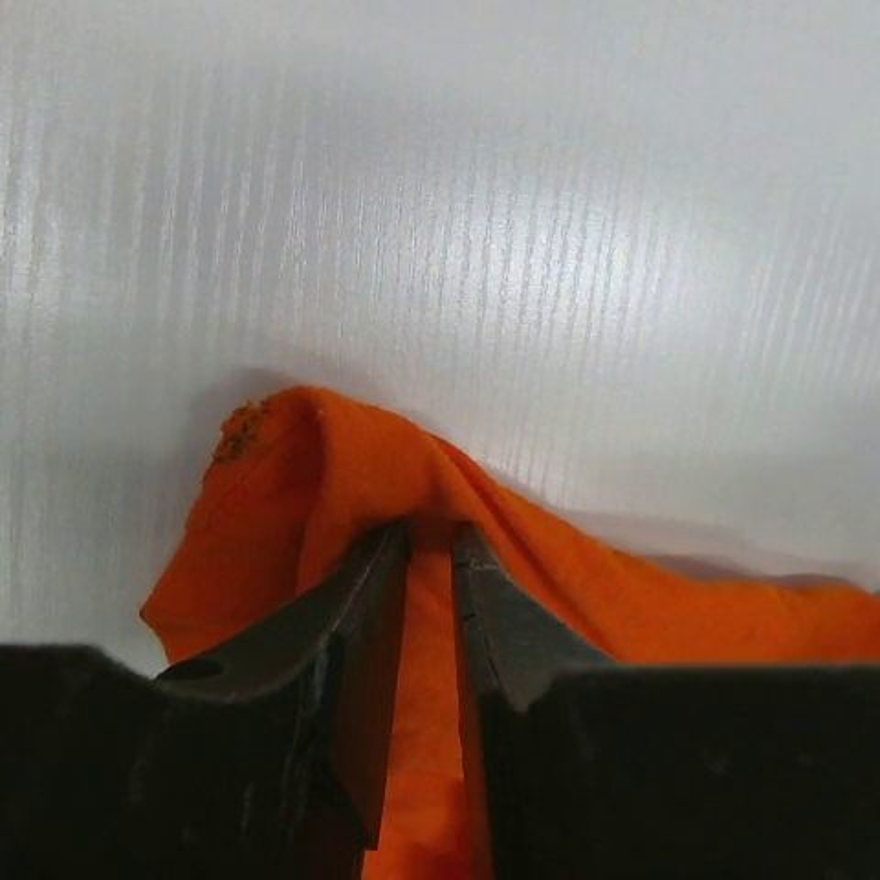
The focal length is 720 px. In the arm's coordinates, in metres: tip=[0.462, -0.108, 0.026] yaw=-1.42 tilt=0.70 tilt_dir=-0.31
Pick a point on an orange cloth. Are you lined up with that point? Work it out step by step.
Orange cloth: pixel (312, 468)
Where the gripper would land, going straight down: (414, 539)
Error right in the image ≈ -0.021 m
Error up in the image ≈ 0.018 m
Image right, in the arm's axes = (cos(yaw), sin(yaw)) = (cos(-1.42), sin(-1.42)) = (0.150, -0.989)
Image up, in the arm's axes = (-sin(yaw), cos(yaw)) = (0.989, 0.150)
Move = error right · image right + error up · image up = -0.021 · (0.150, -0.989) + 0.018 · (0.989, 0.150) = (0.015, 0.023) m
Target = tip + move = (0.462, -0.108) + (0.015, 0.023) = (0.477, -0.085) m
Distance to move = √(0.015² + 0.023²) = 0.027 m
Lined up (within 0.02 m)? 0.027 ≥ 0.02, so no
